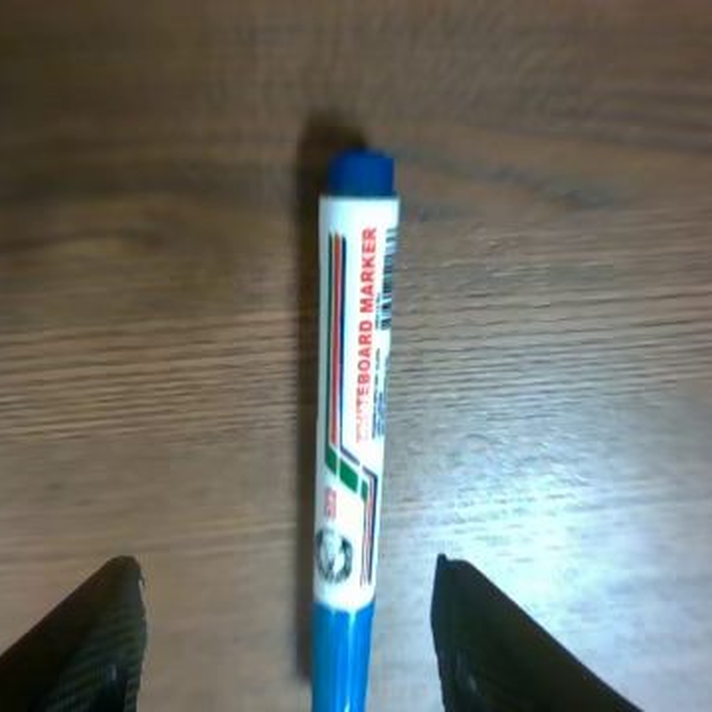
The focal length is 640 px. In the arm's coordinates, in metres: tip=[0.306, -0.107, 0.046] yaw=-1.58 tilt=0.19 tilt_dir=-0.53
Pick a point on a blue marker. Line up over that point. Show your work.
Blue marker: pixel (353, 396)
Going straight down, the gripper lands at: (267, 436)
Gap right in the image ≈ 0.017 m
Gap up in the image ≈ 0.014 m
Image right, in the arm's axes = (cos(yaw), sin(yaw)) = (cos(-1.58), sin(-1.58)) = (-0.009, -1.000)
Image up, in the arm's axes = (-sin(yaw), cos(yaw)) = (1.000, -0.009)
Move = gap right × image right + gap up × image up = 0.017 × (-0.009, -1.000) + 0.014 × (1.000, -0.009) = (0.014, -0.017) m
Goal = tip + move = (0.306, -0.107) + (0.014, -0.017) = (0.320, -0.124) m
Distance to move = √(0.014² + (-0.017)²) = 0.022 m
Lined up already (within 0.02 m)? 0.022 ≥ 0.02, so no
